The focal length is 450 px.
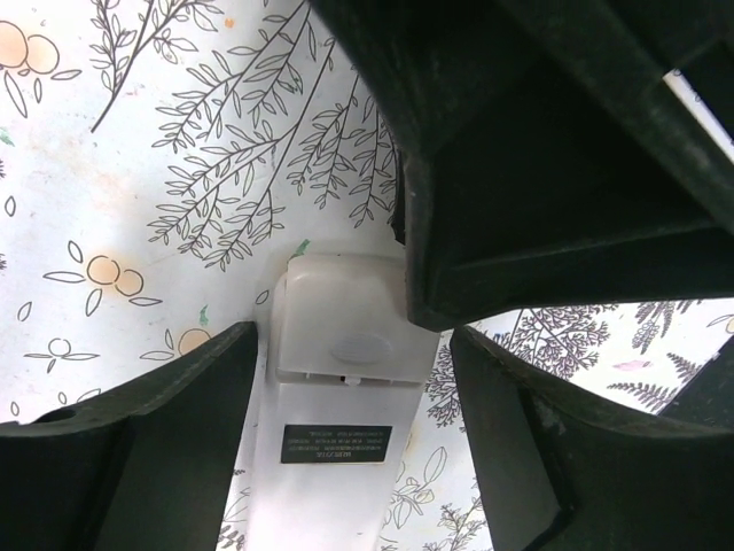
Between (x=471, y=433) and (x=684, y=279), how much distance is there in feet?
0.218

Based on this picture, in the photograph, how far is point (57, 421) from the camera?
0.226 ft

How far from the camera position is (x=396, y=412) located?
15.3 centimetres

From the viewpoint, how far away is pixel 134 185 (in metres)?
0.125

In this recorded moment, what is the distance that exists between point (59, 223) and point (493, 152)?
121 mm

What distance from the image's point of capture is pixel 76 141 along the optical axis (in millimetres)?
118

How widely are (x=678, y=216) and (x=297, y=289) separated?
0.093 metres

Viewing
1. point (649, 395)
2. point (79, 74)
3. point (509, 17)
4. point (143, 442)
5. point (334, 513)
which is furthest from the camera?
point (649, 395)

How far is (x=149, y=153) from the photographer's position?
12.3 centimetres

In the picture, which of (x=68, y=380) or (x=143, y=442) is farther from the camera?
(x=68, y=380)

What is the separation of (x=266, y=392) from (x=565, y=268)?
9.8 centimetres

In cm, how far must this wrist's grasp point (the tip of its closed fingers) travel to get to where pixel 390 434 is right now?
3.8

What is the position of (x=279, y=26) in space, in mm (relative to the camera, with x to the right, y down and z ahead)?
(-20, -65, 115)

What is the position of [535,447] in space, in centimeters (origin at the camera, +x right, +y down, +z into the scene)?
(3.2, 3.0, 8.0)

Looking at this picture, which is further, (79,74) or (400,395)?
(400,395)

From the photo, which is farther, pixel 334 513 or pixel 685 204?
pixel 334 513

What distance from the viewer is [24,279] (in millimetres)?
131

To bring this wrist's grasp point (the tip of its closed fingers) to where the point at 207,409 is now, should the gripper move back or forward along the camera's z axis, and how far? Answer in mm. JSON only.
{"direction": "back", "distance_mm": 47}

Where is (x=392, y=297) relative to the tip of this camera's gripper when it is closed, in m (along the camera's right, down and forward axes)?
(0.012, -0.013, -0.015)

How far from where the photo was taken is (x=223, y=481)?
11.4 cm

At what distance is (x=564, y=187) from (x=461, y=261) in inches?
0.99

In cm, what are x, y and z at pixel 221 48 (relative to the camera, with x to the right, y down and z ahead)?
(-3.5, -5.9, 11.5)

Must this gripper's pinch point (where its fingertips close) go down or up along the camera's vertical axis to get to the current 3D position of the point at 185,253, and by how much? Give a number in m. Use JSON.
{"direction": "up", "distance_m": 0.026}

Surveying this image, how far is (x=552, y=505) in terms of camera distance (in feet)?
0.239

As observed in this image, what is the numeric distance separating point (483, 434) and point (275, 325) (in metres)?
0.067

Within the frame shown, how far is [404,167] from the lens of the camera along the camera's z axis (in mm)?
62

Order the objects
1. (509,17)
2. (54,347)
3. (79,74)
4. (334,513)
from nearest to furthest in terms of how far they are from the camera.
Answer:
(509,17)
(79,74)
(54,347)
(334,513)
